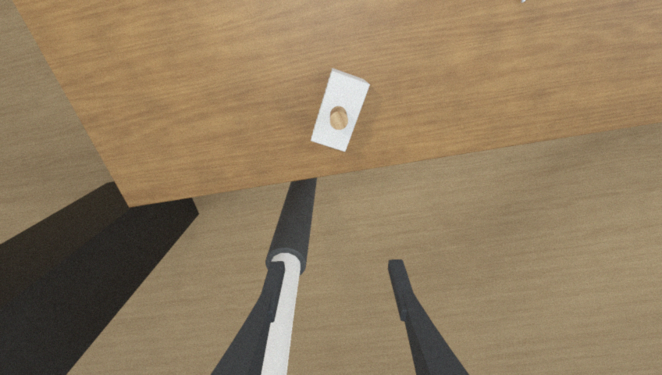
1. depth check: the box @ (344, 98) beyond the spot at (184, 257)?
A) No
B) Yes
A) No
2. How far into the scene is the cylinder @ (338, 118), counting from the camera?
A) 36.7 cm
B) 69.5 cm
A) 36.7 cm
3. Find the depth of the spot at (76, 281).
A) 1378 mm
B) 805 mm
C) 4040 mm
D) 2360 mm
B) 805 mm
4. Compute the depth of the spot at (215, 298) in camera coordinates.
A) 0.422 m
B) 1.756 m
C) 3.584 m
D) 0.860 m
B) 1.756 m
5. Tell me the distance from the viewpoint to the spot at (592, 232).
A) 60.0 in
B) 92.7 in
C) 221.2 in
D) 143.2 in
A) 60.0 in
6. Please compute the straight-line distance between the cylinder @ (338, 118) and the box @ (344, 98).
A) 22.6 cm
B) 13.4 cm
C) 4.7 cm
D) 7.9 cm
C) 4.7 cm
